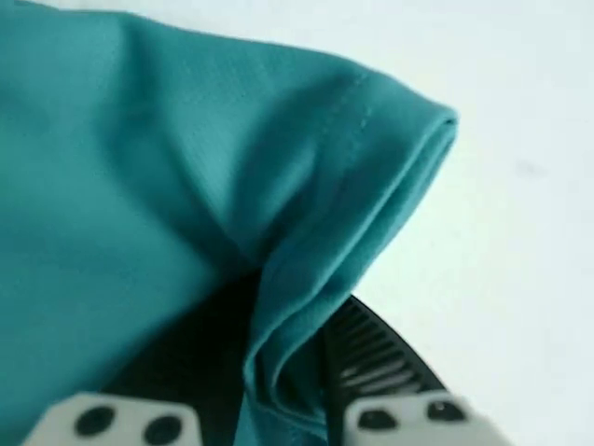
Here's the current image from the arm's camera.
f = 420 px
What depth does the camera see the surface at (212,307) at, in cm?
I'd say 11.2 cm.

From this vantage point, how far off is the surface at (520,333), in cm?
Estimated at 17.5 cm.

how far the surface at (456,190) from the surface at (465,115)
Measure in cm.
I'd say 3.3 cm.

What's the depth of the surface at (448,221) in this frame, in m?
Around 0.166 m.

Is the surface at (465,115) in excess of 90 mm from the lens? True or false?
true

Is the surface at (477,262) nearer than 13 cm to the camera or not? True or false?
false

